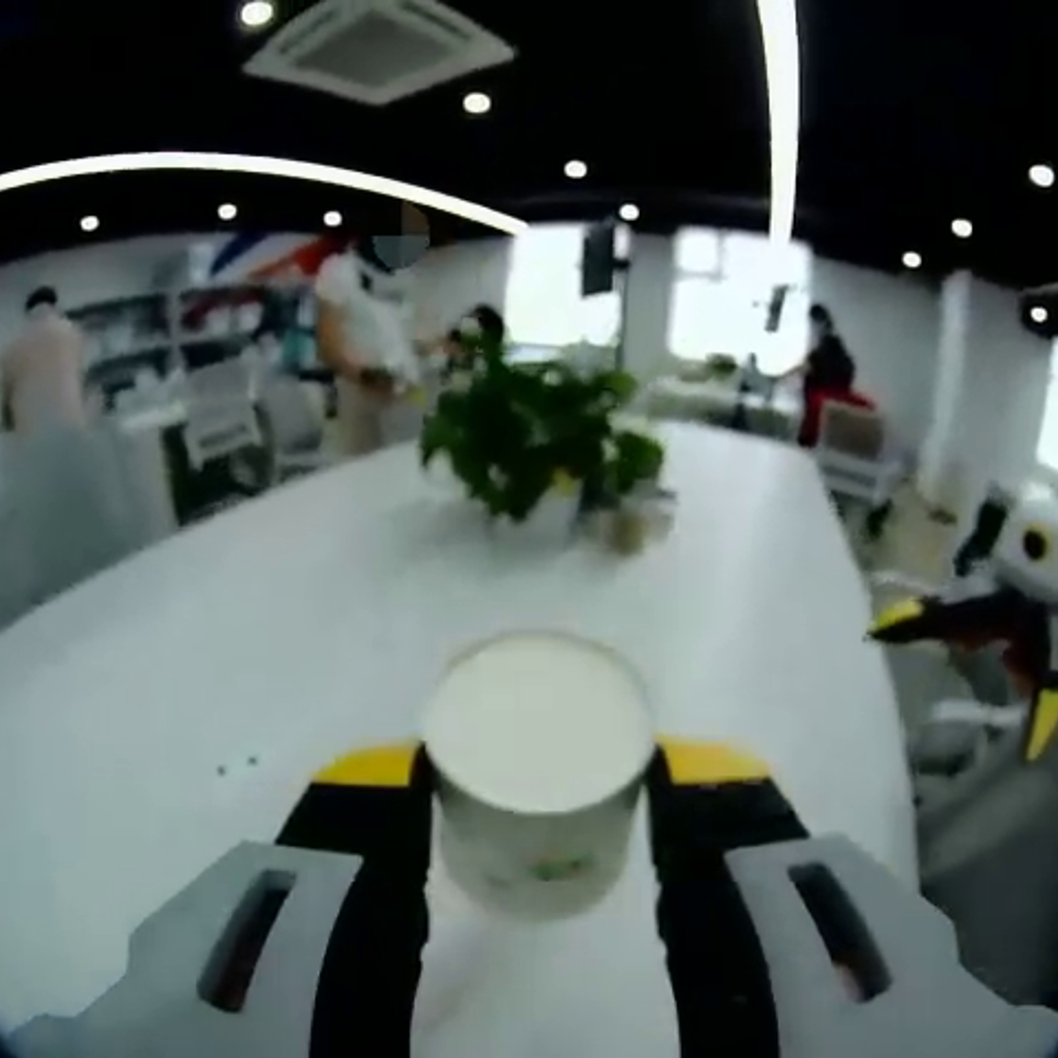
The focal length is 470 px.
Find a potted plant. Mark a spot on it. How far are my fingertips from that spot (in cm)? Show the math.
Where the fingertips would meet: at (516, 722), depth ≈ 12.4 cm
Potted plant: at (538, 439), depth ≈ 60.5 cm
Forward = object depth - fingertip depth = 60.5 - 12.4 = 48.1 cm
Right of the fingertips ≈ 1.9 cm
Down from the fingertips ≈ -18.4 cm
Total distance = √(forward² + right² + down²) = √(48.1² + 1.9² + (-18.4)²) = 51.5 cm
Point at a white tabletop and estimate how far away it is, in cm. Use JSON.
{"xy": [173, 706], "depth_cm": 37.8}
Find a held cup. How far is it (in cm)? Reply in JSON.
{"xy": [534, 770], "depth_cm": 9.0}
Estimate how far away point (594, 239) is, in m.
1.841
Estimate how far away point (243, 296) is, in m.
3.836
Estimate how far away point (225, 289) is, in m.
3.651
